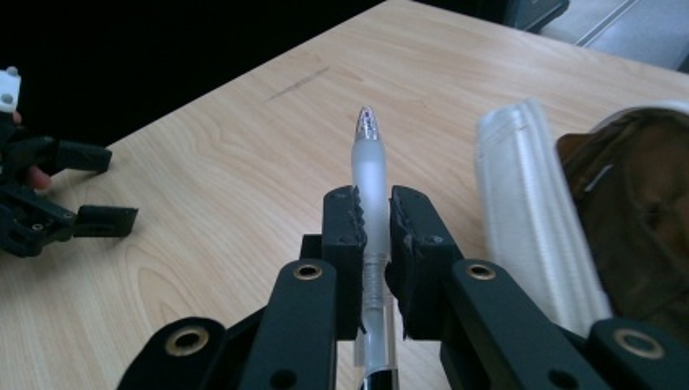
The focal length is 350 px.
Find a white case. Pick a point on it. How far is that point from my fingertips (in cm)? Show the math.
Where the fingertips would meet: pixel (371, 215), depth ≈ 11.2 cm
White case: pixel (527, 212), depth ≈ 12.9 cm
Forward = object depth - fingertip depth = 12.9 - 11.2 = 1.7 cm
Right of the fingertips ≈ 5.9 cm
Down from the fingertips ≈ 0.0 cm
Total distance = √(forward² + right² + down²) = √(1.7² + 5.9² + 0.0²) = 6.1 cm
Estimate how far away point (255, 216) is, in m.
0.277
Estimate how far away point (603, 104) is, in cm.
31.8
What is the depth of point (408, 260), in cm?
7.9
